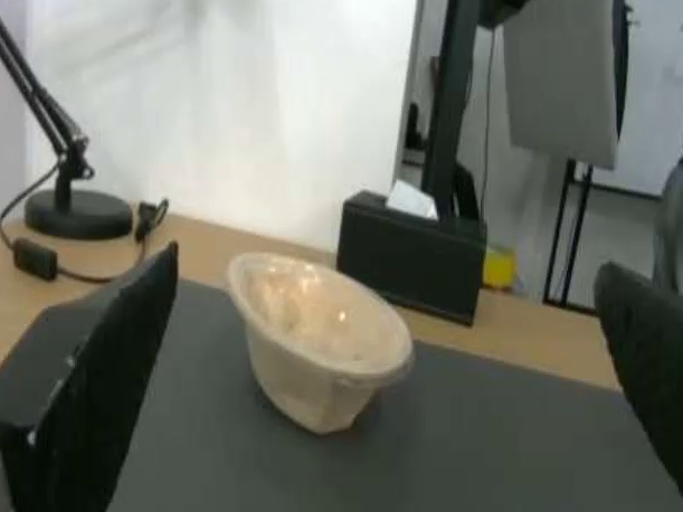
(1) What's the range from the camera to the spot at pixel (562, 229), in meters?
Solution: 2.813
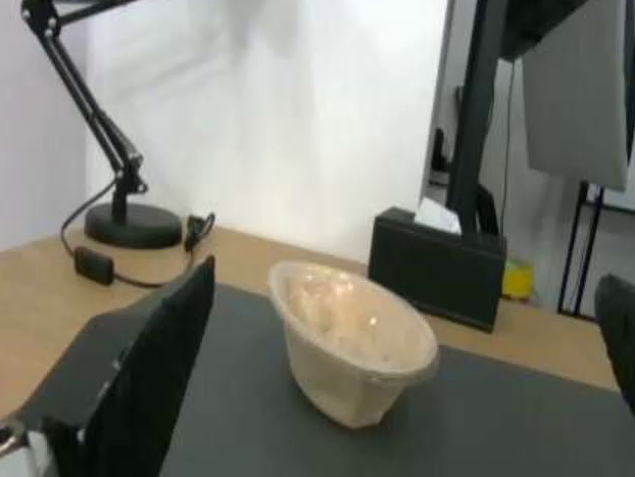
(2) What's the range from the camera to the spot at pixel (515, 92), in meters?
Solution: 2.885
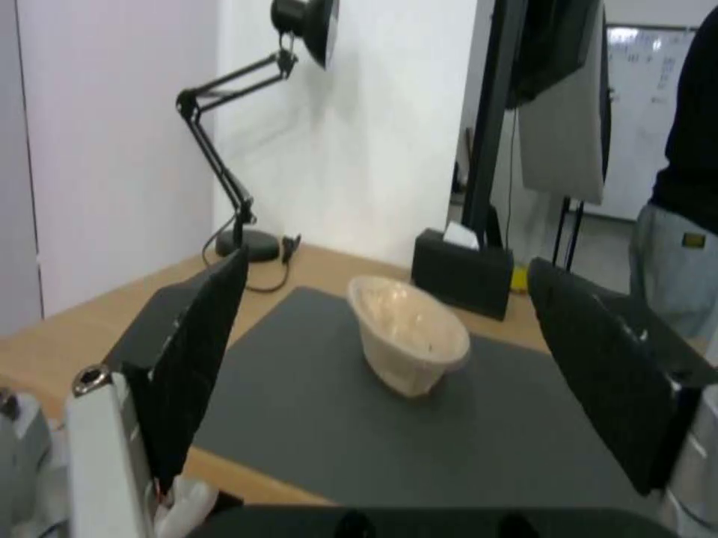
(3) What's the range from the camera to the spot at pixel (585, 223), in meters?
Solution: 2.634
